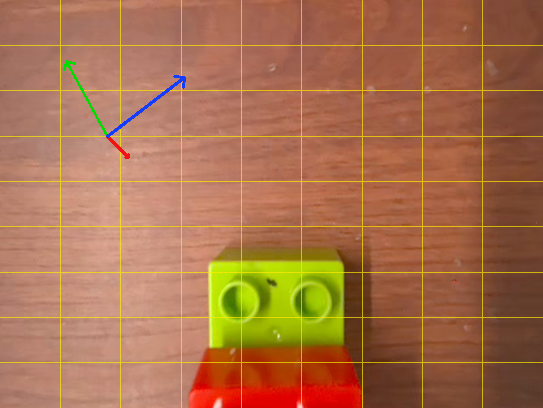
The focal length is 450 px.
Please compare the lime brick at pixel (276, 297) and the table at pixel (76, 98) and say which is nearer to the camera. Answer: The lime brick.
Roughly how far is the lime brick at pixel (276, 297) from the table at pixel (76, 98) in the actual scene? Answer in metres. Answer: 0.075 meters.
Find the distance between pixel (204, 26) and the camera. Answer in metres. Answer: 0.122 meters.
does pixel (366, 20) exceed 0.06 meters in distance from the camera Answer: Yes.
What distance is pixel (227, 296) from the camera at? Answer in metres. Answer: 0.102 meters.
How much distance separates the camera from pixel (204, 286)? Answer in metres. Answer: 0.126 meters.
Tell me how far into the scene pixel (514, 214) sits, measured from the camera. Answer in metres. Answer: 0.118 meters.
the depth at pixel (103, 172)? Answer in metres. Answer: 0.126 meters.
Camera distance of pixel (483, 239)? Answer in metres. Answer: 0.119 meters.
